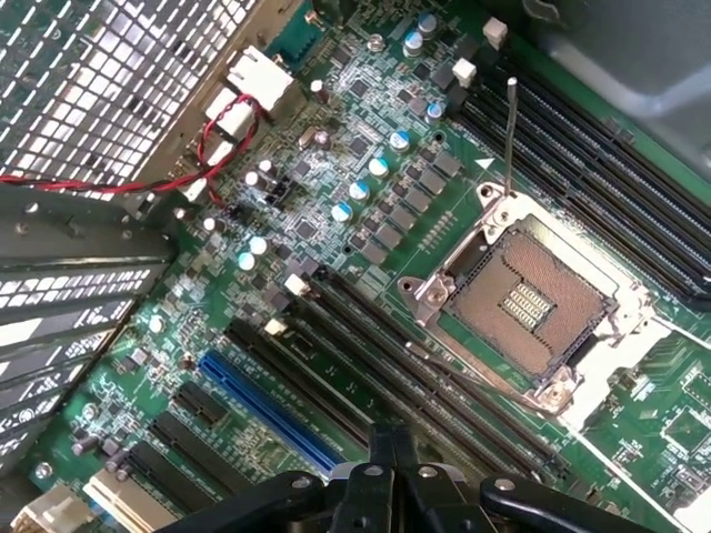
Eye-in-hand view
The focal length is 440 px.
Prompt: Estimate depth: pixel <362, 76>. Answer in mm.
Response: 203mm

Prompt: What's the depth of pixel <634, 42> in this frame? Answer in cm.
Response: 16cm

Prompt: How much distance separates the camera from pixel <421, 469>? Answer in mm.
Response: 102mm

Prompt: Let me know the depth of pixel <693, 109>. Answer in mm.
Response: 164mm

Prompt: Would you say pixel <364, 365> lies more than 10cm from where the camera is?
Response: yes

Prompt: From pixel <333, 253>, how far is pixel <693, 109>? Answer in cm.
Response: 15cm

